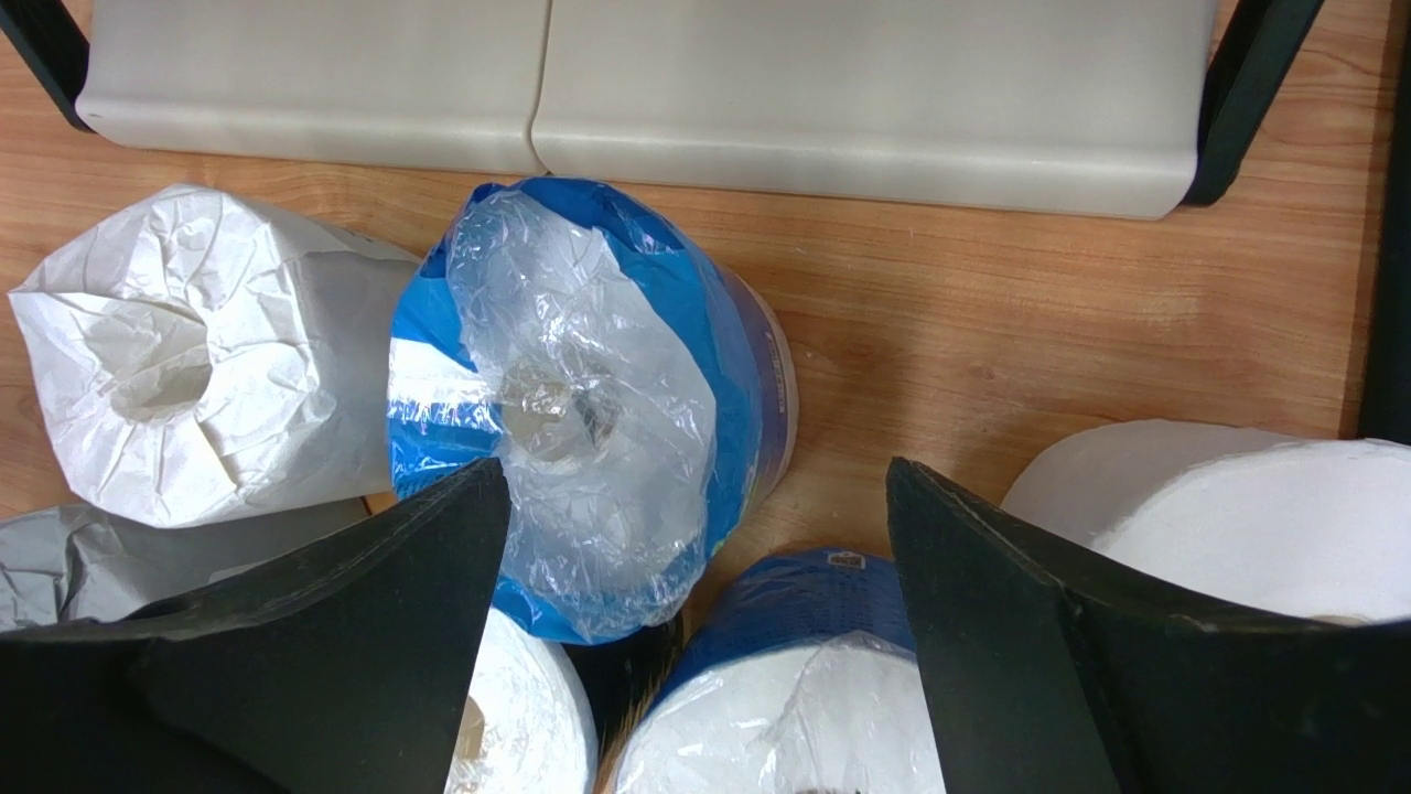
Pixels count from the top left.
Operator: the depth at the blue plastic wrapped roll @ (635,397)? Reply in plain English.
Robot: Estimated at 150 millimeters.
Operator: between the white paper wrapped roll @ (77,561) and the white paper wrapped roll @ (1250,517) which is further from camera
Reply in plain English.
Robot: The white paper wrapped roll @ (77,561) is deeper.
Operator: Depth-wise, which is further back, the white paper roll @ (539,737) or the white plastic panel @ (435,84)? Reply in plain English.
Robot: My answer is the white plastic panel.
